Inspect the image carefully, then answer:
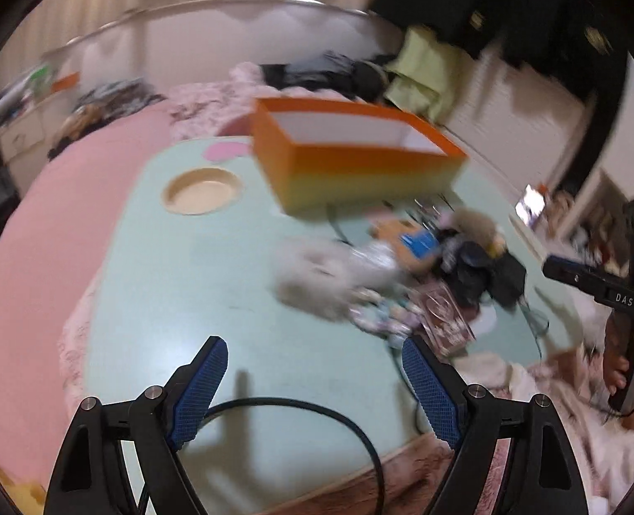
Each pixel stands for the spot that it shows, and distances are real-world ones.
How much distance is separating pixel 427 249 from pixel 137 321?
0.685 feet

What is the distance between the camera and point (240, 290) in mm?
161

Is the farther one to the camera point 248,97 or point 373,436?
point 248,97

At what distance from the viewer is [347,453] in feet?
0.352

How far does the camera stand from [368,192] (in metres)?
0.239

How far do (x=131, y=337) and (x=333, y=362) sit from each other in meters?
0.127

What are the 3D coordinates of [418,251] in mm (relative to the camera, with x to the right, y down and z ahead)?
(74, -5, 178)

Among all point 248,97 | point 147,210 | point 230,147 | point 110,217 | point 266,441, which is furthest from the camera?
point 248,97

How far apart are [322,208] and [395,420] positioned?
0.182 m

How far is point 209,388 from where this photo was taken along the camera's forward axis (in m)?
0.083

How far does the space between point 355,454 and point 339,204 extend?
0.204m

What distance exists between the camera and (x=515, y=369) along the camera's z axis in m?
0.125

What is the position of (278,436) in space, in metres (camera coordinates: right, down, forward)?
(-0.020, 0.093, 0.109)

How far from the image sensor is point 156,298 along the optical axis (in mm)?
143

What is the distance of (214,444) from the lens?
99 millimetres

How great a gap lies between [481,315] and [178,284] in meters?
0.244

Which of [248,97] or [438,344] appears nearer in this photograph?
[438,344]

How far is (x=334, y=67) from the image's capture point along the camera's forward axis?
0.921 meters

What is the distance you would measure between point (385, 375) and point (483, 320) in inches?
4.49

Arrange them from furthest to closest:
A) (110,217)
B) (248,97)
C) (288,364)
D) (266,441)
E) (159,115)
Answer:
(159,115)
(248,97)
(110,217)
(288,364)
(266,441)

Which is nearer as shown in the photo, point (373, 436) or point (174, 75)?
point (373, 436)

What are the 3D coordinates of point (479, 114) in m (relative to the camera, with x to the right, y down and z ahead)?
(0.662, -0.593, 0.767)

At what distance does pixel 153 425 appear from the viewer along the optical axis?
0.049m
